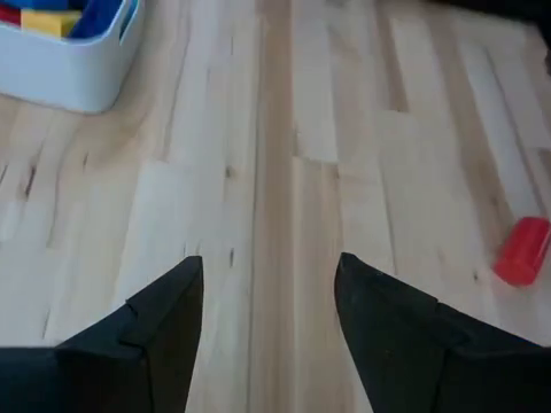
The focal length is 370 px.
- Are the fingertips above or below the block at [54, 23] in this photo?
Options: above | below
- below
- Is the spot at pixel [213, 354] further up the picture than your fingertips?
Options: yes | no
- no
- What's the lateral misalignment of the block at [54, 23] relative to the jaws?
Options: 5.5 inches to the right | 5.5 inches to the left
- 5.5 inches to the left
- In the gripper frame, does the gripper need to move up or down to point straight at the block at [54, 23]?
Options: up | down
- up
